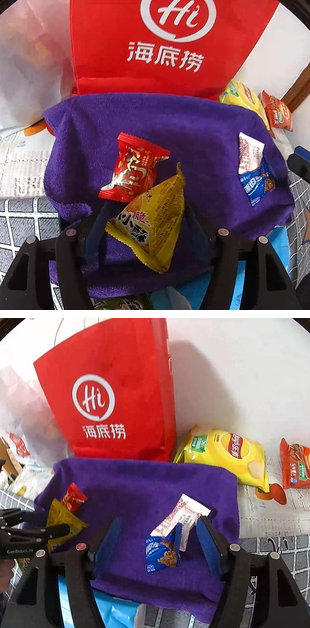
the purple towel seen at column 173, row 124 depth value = 0.203 m
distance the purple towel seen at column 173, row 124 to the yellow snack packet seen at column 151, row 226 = 0.146 m
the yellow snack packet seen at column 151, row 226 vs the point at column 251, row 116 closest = the yellow snack packet seen at column 151, row 226
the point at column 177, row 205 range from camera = 0.098 m
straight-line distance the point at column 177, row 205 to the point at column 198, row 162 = 0.098 m
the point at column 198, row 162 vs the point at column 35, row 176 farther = the point at column 198, row 162
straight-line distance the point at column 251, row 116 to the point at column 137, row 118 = 0.225 m
